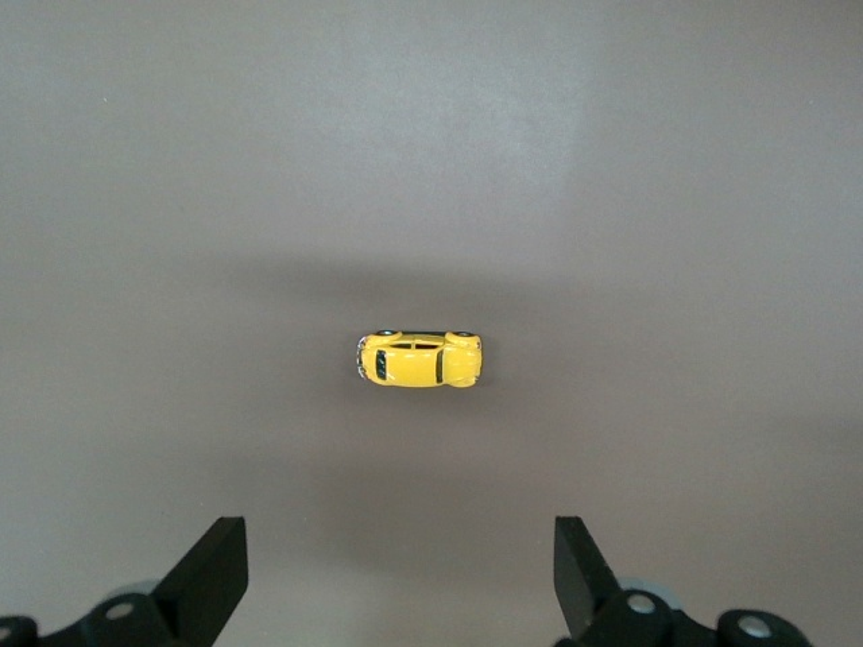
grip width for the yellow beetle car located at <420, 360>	1.9 inches
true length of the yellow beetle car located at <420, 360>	4.3 inches
